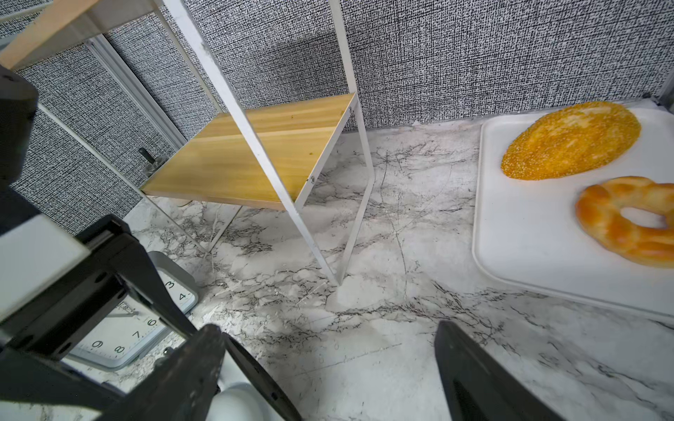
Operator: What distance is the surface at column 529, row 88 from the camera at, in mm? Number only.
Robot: 433
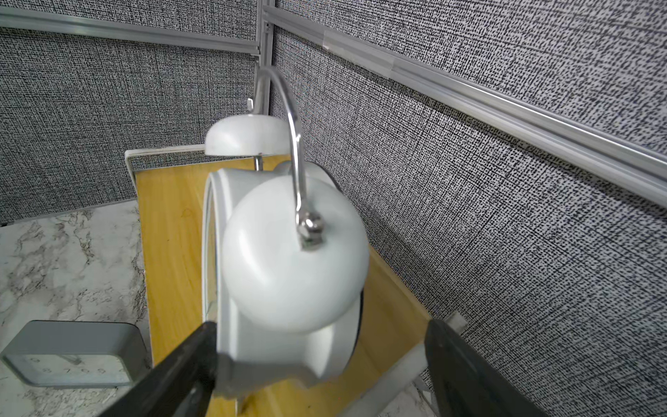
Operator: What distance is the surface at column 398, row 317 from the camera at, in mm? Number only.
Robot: 204
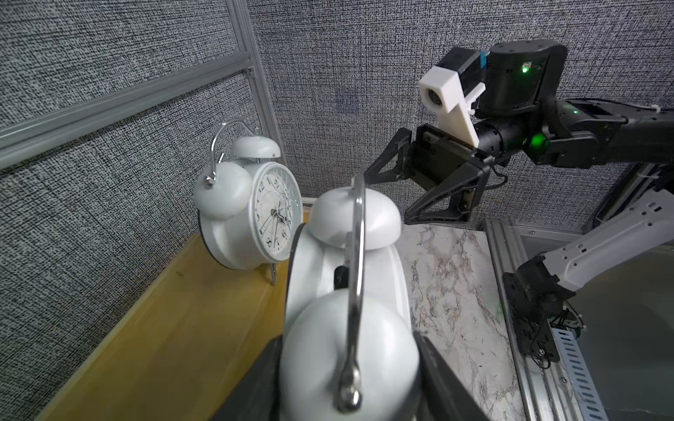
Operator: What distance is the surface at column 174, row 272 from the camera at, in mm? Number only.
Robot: 292
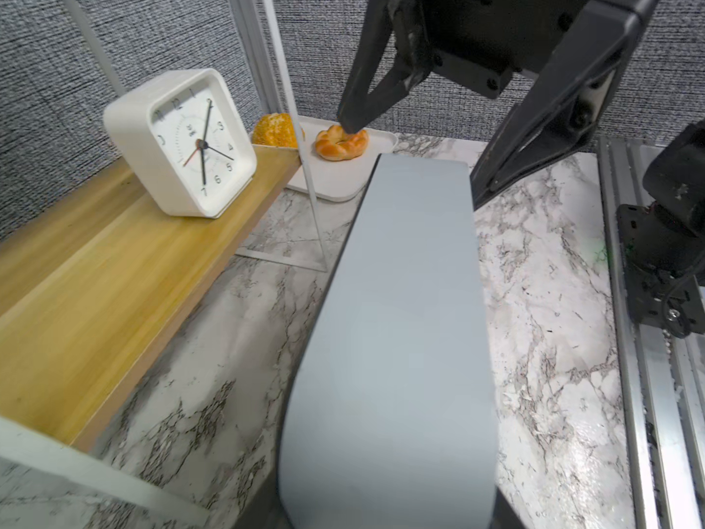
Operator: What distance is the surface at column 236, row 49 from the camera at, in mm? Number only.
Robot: 744
